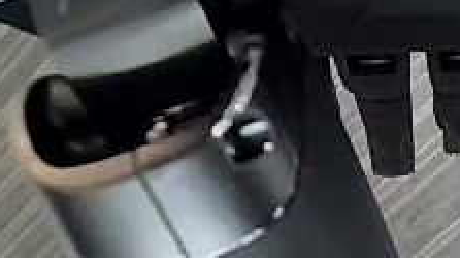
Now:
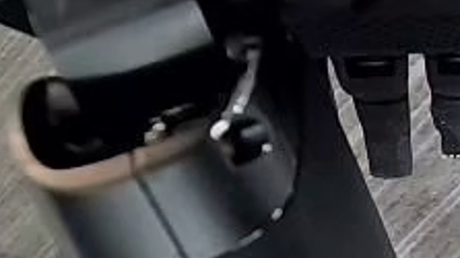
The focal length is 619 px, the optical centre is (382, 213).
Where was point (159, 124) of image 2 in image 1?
on the gripper
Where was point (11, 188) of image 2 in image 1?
hidden
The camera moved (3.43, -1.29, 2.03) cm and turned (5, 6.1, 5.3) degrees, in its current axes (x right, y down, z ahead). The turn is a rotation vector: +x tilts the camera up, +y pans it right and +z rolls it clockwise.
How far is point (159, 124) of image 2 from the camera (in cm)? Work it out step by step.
Same point in image 1: it moves with the camera, so can't triangulate
Depth by eye: about 6.6 cm
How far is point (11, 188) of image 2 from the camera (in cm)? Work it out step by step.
Same point in image 1: hidden, so can't triangulate
Depth by eye: about 64.9 cm
